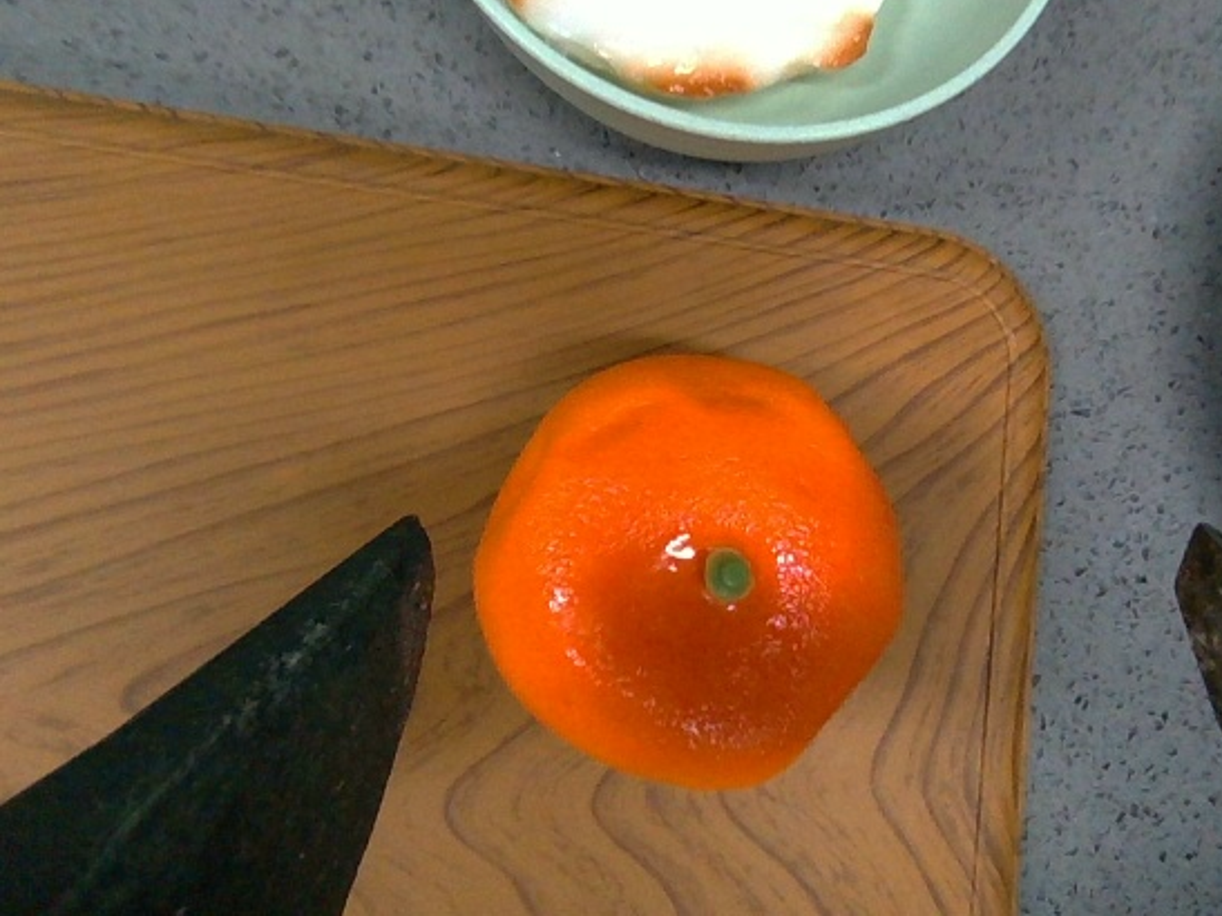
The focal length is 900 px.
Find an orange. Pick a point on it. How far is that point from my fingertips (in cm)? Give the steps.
Where the fingertips would meet: at (803, 554), depth ~ 10.2 cm
Orange: at (686, 568), depth ~ 13.6 cm
Forward = object depth - fingertip depth = 13.6 - 10.2 = 3.4 cm
Right of the fingertips ~ -1.4 cm
Down from the fingertips ~ 0.8 cm
Total distance = sqrt(forward**2 + right**2 + down**2) = sqrt(3.4**2 + (-1.4)**2 + 0.8**2) = 3.8 cm
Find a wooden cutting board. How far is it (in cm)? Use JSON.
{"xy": [280, 340], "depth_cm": 18.6}
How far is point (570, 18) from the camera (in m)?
0.188
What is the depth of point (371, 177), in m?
0.193
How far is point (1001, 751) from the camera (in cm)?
20.0
